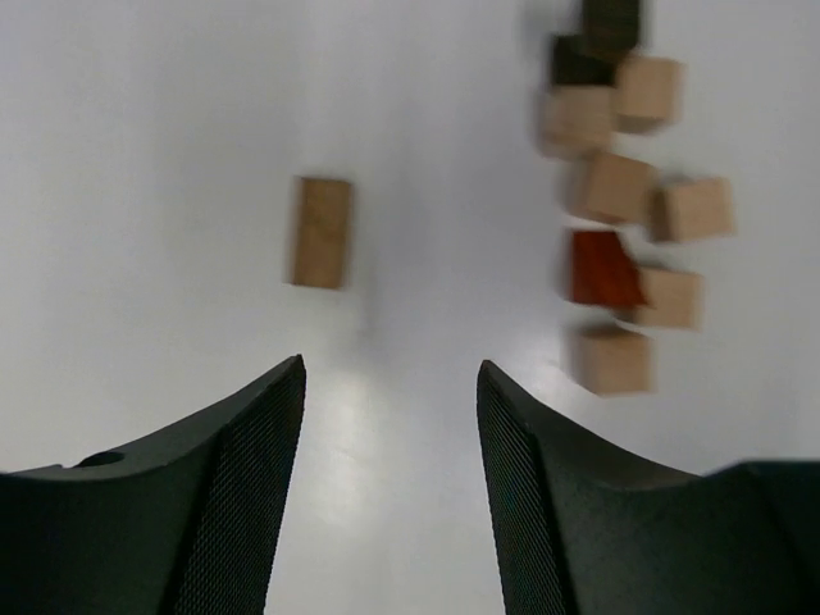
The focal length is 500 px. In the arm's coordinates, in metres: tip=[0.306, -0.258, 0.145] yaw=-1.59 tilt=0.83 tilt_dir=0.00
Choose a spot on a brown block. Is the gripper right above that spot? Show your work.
Brown block: at (326, 199)
Spot straight below the gripper: (404, 328)
Gap right in the image ≈ -0.042 m
Gap up in the image ≈ 0.070 m
Image right, in the arm's axes = (cos(yaw), sin(yaw)) = (cos(-1.59), sin(-1.59)) = (-0.019, -1.000)
Image up, in the arm's axes = (-sin(yaw), cos(yaw)) = (1.000, -0.019)
Move = gap right * image right + gap up * image up = -0.042 * (-0.019, -1.000) + 0.070 * (1.000, -0.019) = (0.071, 0.041) m
Target = tip + move = (0.306, -0.258) + (0.071, 0.041) = (0.377, -0.217) m
Distance to move = sqrt(0.071^2 + 0.041^2) = 0.082 m
Lined up (within 0.02 m)? 0.082 >= 0.02, so no
